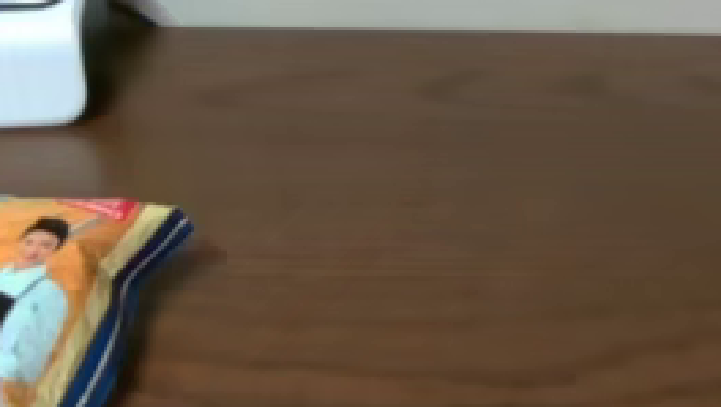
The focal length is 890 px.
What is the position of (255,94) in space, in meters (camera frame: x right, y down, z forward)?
(-0.062, -0.066, 0.532)

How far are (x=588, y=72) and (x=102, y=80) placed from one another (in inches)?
11.89

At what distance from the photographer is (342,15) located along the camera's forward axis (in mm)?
602

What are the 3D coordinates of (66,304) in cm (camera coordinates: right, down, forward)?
(-10.1, 3.4, 31.1)

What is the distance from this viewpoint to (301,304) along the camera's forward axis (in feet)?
1.22

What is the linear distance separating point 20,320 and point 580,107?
334 mm

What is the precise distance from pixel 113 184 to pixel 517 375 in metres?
0.23

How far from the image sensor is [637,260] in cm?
39.0

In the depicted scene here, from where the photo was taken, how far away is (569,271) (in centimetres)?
38.6

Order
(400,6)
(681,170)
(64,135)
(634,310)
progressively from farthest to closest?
(400,6)
(64,135)
(681,170)
(634,310)

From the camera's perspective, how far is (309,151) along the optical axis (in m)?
0.48

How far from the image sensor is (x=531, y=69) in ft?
1.82

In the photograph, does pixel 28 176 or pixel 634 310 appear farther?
pixel 28 176

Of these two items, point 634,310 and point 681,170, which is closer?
point 634,310

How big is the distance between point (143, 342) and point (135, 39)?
30.3cm

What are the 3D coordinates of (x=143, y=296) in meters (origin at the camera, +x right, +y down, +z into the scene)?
(-0.091, 0.039, 0.379)

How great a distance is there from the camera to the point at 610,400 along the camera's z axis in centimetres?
32.5

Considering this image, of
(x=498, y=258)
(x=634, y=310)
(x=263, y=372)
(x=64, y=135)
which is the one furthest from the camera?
(x=64, y=135)

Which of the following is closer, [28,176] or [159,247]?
[159,247]

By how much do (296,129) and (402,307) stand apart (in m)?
0.16

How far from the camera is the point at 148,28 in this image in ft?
2.02

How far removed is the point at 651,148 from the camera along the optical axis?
471 millimetres

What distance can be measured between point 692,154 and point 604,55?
12.6 cm
